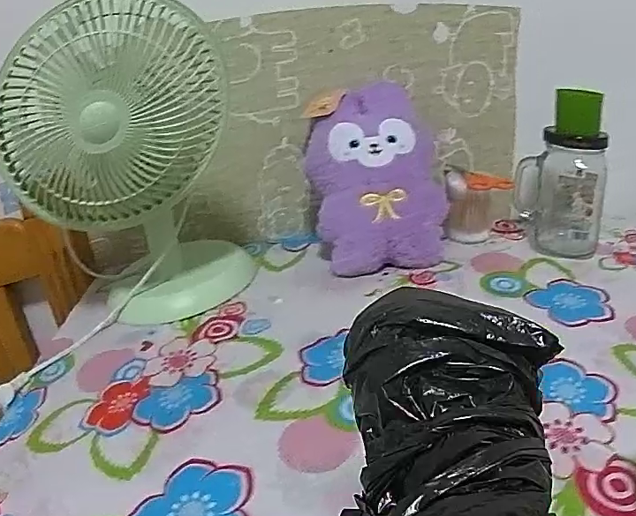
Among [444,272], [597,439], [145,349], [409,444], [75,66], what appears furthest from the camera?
[444,272]

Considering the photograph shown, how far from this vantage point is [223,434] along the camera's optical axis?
1.187 feet

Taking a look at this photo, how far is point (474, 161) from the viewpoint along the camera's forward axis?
665 millimetres

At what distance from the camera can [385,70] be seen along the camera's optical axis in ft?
2.04

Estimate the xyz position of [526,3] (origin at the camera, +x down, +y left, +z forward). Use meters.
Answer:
(-0.326, -0.228, 0.585)

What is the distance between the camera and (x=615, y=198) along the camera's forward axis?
0.68m

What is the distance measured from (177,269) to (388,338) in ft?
1.57

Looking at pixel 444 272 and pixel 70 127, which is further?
pixel 444 272

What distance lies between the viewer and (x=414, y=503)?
93 millimetres

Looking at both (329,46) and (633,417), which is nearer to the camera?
(633,417)

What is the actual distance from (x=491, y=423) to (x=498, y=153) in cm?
60.8

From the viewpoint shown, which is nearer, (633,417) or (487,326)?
(487,326)

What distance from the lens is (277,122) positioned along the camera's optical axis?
2.124ft

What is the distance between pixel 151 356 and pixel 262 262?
19.9 centimetres

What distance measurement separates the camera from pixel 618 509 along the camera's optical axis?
246 mm

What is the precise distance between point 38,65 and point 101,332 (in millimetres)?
273

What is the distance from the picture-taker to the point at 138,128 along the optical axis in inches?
16.79

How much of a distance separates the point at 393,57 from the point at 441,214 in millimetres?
207

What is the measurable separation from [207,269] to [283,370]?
19.7cm

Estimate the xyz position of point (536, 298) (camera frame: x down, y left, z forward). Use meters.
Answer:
(0.034, -0.203, 0.480)

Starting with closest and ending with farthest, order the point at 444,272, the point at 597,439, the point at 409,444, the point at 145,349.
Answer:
the point at 409,444, the point at 597,439, the point at 145,349, the point at 444,272

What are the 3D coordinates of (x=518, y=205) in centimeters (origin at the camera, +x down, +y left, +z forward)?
(-7.1, -24.1, 63.7)

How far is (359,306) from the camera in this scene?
50.3 cm
